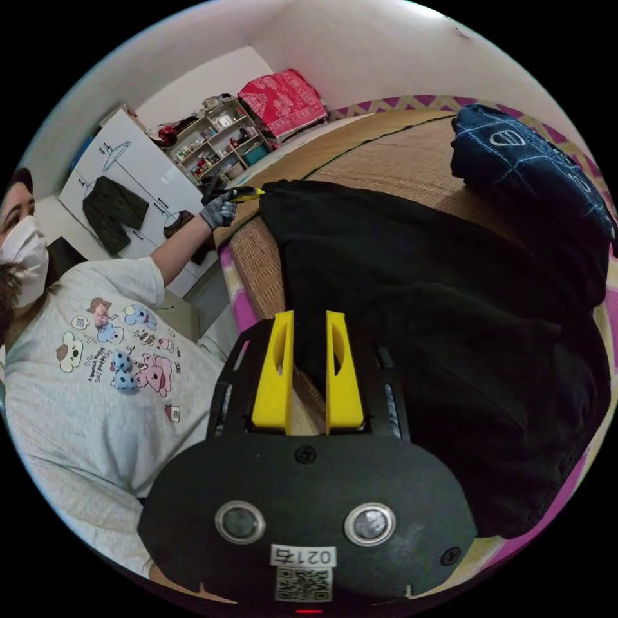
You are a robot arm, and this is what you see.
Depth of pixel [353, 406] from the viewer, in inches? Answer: 2.5 in.
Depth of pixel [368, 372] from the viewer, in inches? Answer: 3.0 in.
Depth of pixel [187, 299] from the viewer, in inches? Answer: 100.1 in.
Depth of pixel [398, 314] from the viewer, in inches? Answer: 8.8 in.
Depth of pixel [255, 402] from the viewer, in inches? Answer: 2.6 in.
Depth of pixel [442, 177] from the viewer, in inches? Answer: 12.5 in.
